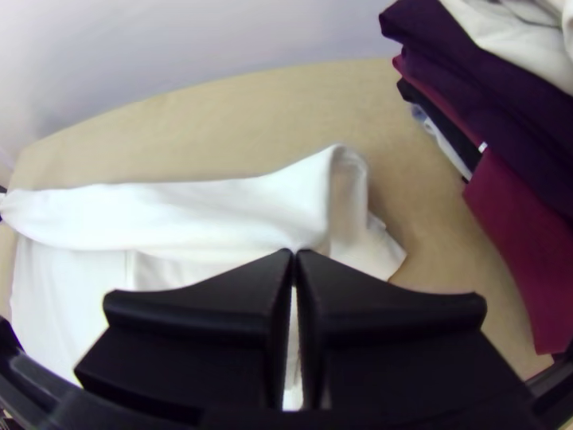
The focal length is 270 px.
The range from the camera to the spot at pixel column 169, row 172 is 0.253 metres.
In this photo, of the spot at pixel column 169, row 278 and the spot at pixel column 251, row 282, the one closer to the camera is the spot at pixel column 251, row 282.
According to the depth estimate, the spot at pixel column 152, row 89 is 0.366 metres from the camera.
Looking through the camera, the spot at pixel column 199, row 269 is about 0.201 metres away.
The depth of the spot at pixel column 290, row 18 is 0.253 metres.
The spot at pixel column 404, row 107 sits 0.206 metres from the camera.
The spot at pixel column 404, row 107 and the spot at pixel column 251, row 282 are 0.208 metres apart.
